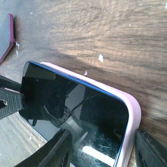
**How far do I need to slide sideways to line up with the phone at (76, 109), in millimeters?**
22 mm to the left

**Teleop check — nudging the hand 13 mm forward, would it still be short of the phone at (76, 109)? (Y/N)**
Y

